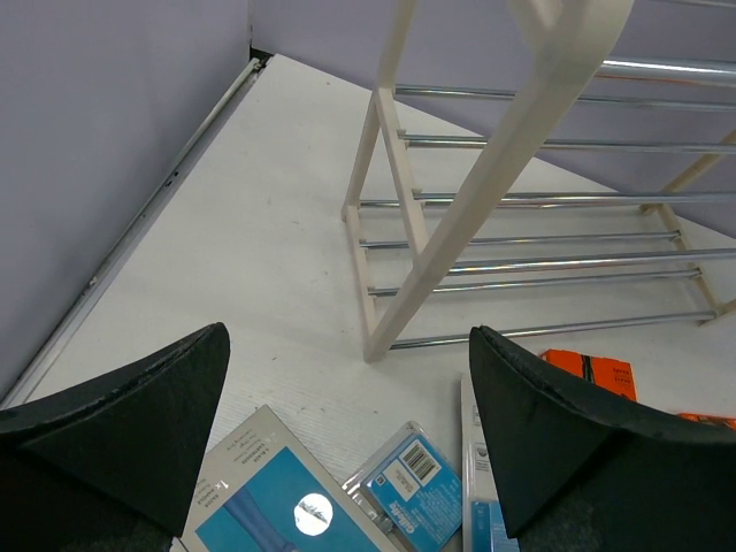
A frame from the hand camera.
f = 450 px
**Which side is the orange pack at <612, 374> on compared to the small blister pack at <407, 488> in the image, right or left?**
Right

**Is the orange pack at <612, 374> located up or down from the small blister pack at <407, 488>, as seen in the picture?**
Up

